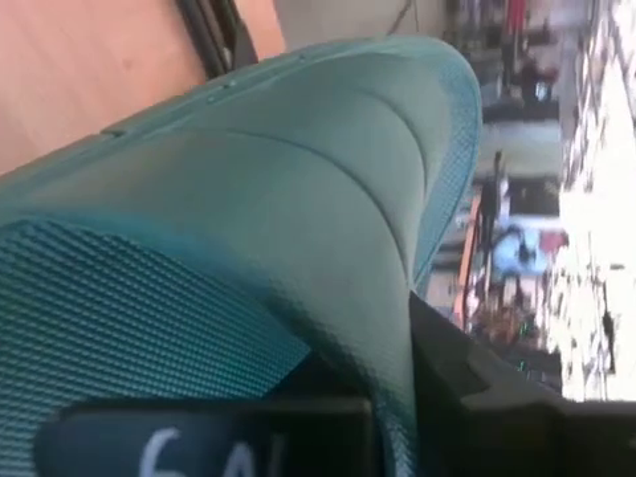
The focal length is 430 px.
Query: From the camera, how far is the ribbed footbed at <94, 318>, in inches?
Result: 3.5 inches.
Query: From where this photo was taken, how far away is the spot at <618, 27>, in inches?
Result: 149.0 inches.
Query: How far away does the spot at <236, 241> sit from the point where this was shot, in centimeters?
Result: 7.0 centimeters.
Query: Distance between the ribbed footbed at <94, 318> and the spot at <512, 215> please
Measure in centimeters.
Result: 393.5 centimeters.
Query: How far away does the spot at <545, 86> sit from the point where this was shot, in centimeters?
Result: 395.6 centimeters.
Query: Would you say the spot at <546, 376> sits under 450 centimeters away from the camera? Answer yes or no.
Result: Yes.
